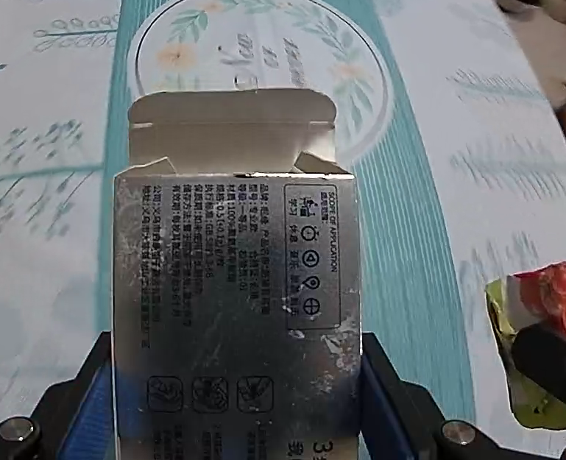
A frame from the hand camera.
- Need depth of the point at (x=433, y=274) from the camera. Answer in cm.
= 29.0
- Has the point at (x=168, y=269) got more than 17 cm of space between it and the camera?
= No.
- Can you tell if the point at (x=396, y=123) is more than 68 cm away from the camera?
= No.
